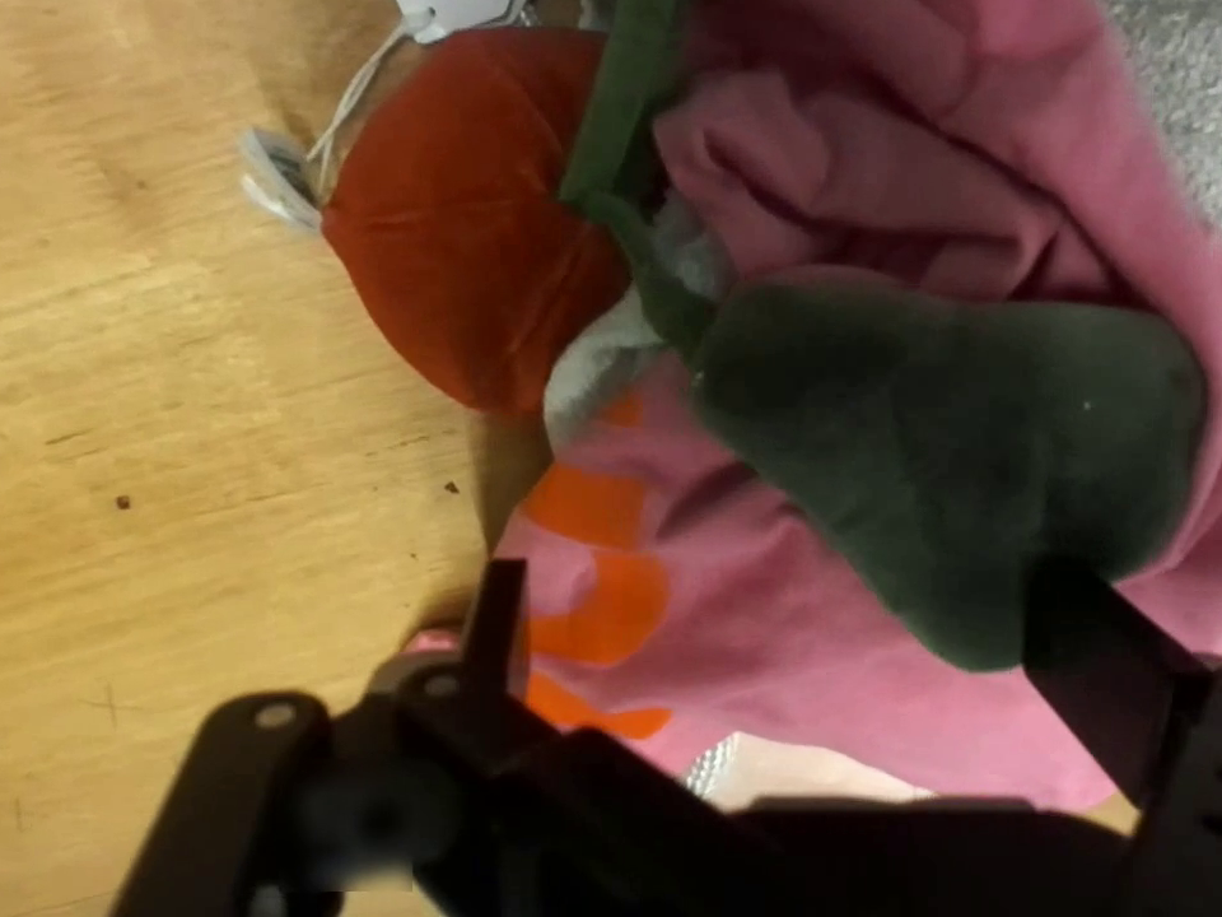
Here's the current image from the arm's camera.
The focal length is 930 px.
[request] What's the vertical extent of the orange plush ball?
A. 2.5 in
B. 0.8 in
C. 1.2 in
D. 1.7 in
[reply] A.
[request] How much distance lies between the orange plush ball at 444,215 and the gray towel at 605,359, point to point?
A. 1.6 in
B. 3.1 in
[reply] A.
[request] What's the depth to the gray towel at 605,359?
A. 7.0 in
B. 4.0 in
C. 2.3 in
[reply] A.
